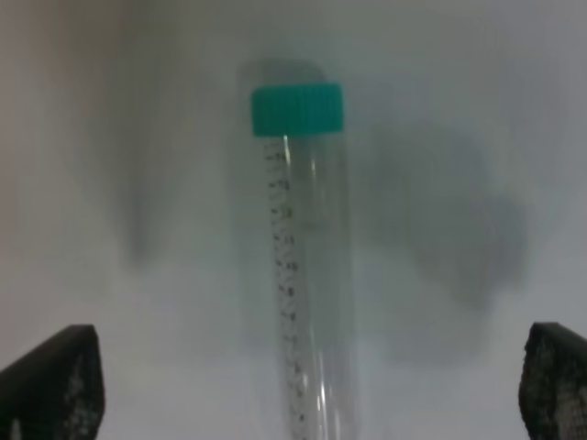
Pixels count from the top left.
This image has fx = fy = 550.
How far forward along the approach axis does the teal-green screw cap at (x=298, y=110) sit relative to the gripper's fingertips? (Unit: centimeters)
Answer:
4.3
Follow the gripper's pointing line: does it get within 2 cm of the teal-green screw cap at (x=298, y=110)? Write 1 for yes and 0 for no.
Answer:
0
